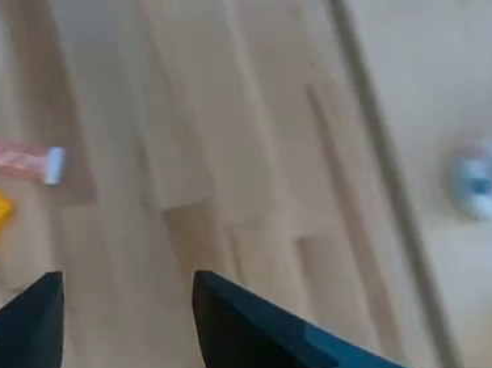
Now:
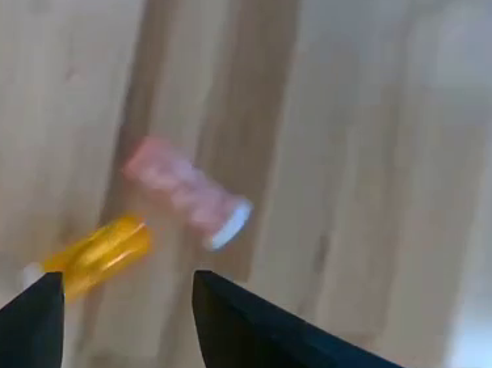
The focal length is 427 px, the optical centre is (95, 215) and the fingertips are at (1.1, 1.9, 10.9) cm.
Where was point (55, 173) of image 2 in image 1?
out of view
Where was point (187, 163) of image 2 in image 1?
[17, 139]
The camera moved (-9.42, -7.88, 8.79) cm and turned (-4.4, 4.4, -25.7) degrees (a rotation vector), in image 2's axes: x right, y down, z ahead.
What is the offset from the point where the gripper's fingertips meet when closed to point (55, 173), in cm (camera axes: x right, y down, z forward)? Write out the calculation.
Match in image 1: out of view, so can't triangulate
Depth ≈ 21.6 cm
Right of the camera = (x - centre x) · depth / focal length = (55 - 95) · 21.6 / 427 = -2.0 cm
Down from the camera = (y - centre y) · depth / focal length = (173 - 215) · 21.6 / 427 = -2.1 cm
From the fingertips = (right, down, depth) - fingertips = (-2.0, -2.1, 21.6) - (1.1, 1.9, 10.9) = (-3.1, -4.0, 10.7) cm
Would the fingertips close on that exact spot? no
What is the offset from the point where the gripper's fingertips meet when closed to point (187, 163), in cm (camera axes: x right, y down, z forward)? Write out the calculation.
Match in image 1: (17, 139)
Lens distortion: small
Corrected for the turn = (17, 139) rotated by (4.4, -4.4, 25.7) degrees = (32, 70)
Parallax in x = 32 - 187 = -155 px
Pixels from centre = 32 - 95 = -63 px
Depth = (focal length · move right - pixels from centre · move ahead) / parallax = (427 · (-9.42) - (-63) · 8.79) / (-155) = (-4022.34 - (-553.77)) / (-155) = -3468.57 / (-155) = 22.4 cm
Right of the camera = (x - centre x) · depth / focal length = (187 - 95) · 22.4 / 427 = 4.8 cm
Down from the camera = (y - centre y) · depth / focal length = (163 - 215) · 22.4 / 427 = -2.7 cm
From the fingertips = (right, down, depth) - fingertips = (4.8, -2.7, 22.4) - (1.1, 1.9, 10.9) = (3.7, -4.6, 11.5) cm
Would the fingertips close on that exact spot? no
